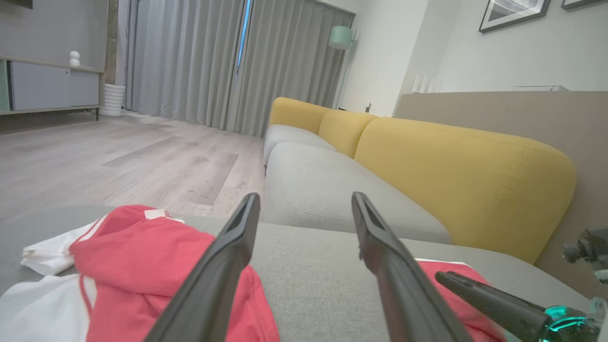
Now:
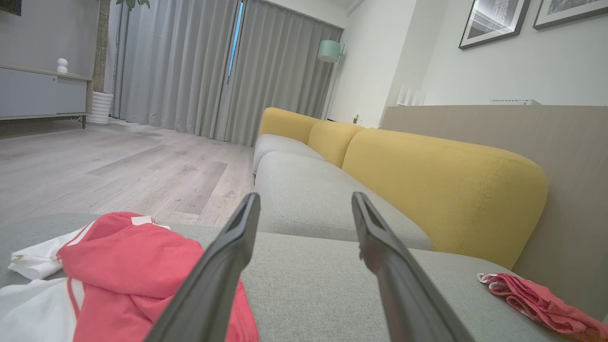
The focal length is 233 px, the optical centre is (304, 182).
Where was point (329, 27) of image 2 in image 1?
[341, 12]
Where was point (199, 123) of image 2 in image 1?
[210, 114]
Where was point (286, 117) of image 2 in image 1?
[296, 106]
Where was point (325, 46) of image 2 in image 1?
[336, 33]
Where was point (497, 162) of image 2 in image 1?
[523, 152]
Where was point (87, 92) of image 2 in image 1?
[99, 84]
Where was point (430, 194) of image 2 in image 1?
[448, 186]
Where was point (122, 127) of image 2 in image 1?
[135, 119]
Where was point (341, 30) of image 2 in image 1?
[352, 15]
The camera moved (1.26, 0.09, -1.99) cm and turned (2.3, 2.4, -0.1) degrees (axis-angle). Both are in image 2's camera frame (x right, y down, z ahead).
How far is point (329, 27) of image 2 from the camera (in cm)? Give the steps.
In image 1: (341, 12)
Lens distortion: small
Without the rotation = (341, 12) rotated by (-2.3, -2.4, 0.1) degrees = (330, 27)
Shift in x = 330 - 329 = 1 px, too small to triangulate
Depth by eye ≈ 343.2 cm
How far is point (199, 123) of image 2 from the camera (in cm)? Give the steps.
In image 1: (210, 114)
Lens distortion: small
Without the rotation = (210, 114) rotated by (-2.3, -2.4, 0.1) degrees = (200, 123)
Shift in x = 200 - 199 = 1 px, too small to triangulate
Depth by eye ≈ 340.6 cm
